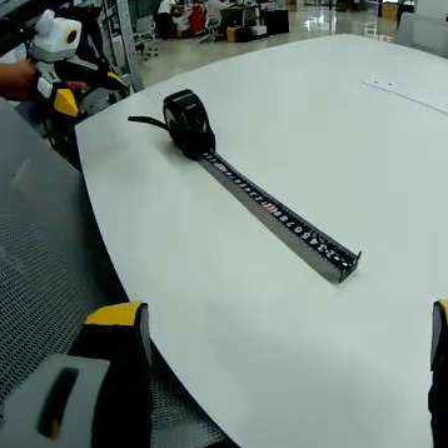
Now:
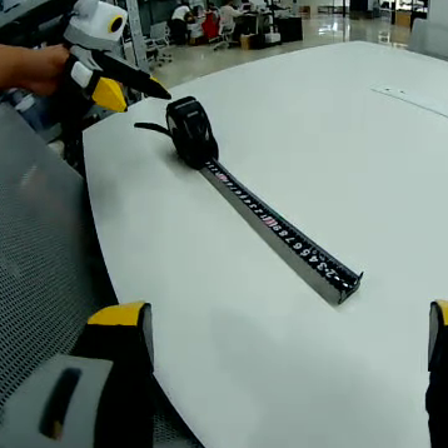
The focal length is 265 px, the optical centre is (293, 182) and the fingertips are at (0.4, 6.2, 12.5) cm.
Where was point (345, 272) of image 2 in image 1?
[345, 252]
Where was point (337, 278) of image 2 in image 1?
[337, 258]
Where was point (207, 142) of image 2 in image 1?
[204, 133]
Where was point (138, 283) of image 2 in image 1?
[144, 273]
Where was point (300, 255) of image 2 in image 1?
[302, 238]
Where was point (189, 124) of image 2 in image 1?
[187, 116]
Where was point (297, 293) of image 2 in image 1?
[297, 275]
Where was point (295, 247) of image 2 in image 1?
[296, 230]
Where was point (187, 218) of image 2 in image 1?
[188, 208]
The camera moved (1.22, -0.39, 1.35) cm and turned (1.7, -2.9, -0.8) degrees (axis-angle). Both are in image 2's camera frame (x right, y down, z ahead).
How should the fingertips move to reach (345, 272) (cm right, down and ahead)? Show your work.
In image 1: (345, 252)
Lens distortion: too large to triangulate
Depth by eye ≈ 19.5 cm
Right of the camera ≈ 4.1 cm
Down from the camera ≈ 7.0 cm
Offset = (right, down, depth) - fingertips = (4.1, 7.0, 19.5) - (0.4, 6.2, 12.5) = (3.7, 0.8, 7.0) cm
Between the fingers? no
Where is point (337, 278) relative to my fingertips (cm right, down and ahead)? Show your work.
In image 1: (337, 258)
Lens distortion: small
Without the rotation = (337, 258) rotated by (-1.7, 2.9, 0.8) degrees = (350, 268)
Parallax in x = 350 - 337 = 13 px
Pixels from centre = 350 - 293 = 57 px
Depth = (focal length * move right - pixels from centre * move ahead) / parallax = (265 * 1.22 - 57 * 1.35) / 13 = (323.3 - 76.95) / 13 = 246.35 / 13 = 18.9 cm
Right of the camera ≈ 3.3 cm
Down from the camera ≈ 7.3 cm
Offset = (right, down, depth) - fingertips = (3.3, 7.3, 18.9) - (0.4, 6.2, 12.5) = (2.9, 1.1, 6.4) cm
Between the fingers? no
